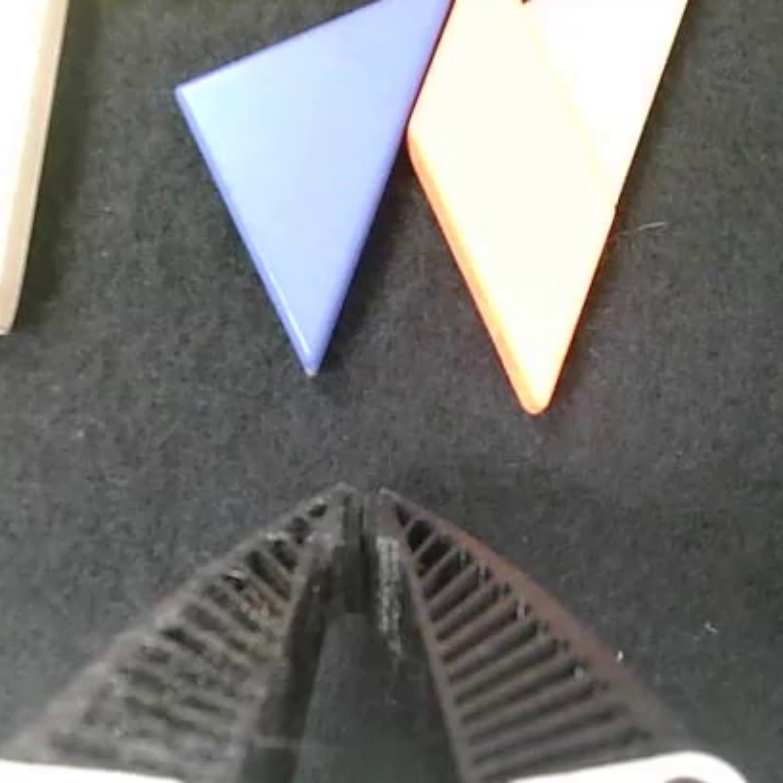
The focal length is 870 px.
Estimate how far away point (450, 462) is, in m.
0.138
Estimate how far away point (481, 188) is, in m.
0.133
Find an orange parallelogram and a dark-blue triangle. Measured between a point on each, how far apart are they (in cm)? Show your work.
Orange parallelogram: pixel (514, 184), depth: about 13.3 cm
Dark-blue triangle: pixel (314, 144), depth: about 12.9 cm
Offset in the image plane: about 3.0 cm
Depth offset = 13.3 - 12.9 = 0.4 cm
Straight-line distance = sqrt(offset in the image plane^2 + depth offset^2) = sqrt(3.0^2 + 0.4^2) = 3.0 cm
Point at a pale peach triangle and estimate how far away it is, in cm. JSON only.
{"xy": [617, 44], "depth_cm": 13.8}
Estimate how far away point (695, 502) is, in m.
0.143
